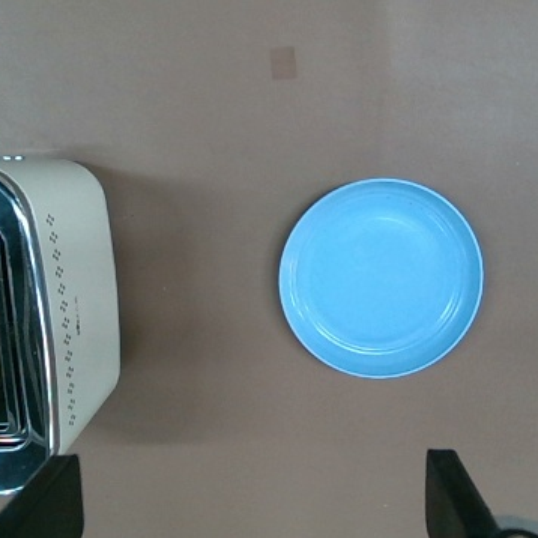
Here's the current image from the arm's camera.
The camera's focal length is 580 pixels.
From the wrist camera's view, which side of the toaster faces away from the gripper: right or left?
left
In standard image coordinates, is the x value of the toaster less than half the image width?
yes
